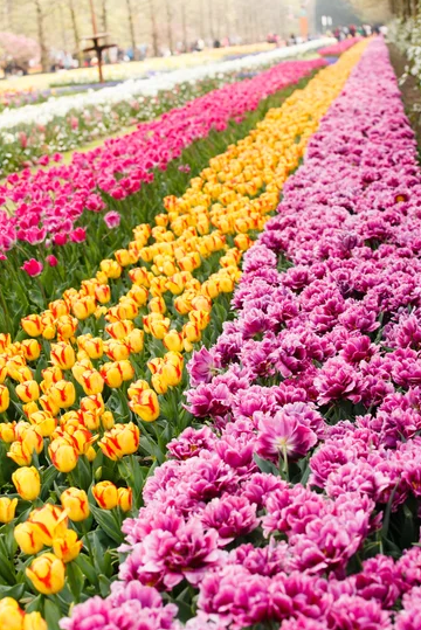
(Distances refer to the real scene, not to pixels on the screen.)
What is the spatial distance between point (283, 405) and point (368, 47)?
3181 cm

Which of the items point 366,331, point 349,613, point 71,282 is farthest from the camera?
point 71,282

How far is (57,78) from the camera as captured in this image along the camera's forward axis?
3213cm

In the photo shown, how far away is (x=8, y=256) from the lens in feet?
16.5

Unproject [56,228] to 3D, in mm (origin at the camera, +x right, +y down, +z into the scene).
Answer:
(-1009, -567, 4886)

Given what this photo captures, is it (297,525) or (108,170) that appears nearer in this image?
(297,525)

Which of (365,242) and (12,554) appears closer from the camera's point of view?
(12,554)

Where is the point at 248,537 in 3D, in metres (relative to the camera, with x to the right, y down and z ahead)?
(0.09, 0.55, 1.84)

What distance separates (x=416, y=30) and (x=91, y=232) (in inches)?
420

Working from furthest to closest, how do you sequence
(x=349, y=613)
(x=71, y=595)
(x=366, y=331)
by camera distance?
(x=366, y=331), (x=71, y=595), (x=349, y=613)

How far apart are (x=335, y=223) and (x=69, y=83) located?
29.0m

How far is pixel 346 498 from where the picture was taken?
167 centimetres

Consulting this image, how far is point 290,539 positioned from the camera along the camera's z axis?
5.24 ft

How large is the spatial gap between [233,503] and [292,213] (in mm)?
3350

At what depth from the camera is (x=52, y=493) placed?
2452mm

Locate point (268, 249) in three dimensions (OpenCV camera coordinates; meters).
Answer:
(0.31, -0.35, 3.95)

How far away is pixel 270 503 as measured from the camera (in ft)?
5.52

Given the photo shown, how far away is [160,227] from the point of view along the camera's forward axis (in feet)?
16.4

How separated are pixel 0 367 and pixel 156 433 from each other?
0.81 metres

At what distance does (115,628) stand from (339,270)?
7.16 ft

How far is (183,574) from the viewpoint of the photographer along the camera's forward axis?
63.0 inches

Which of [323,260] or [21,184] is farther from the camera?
[21,184]

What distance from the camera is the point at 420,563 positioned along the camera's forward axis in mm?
1513
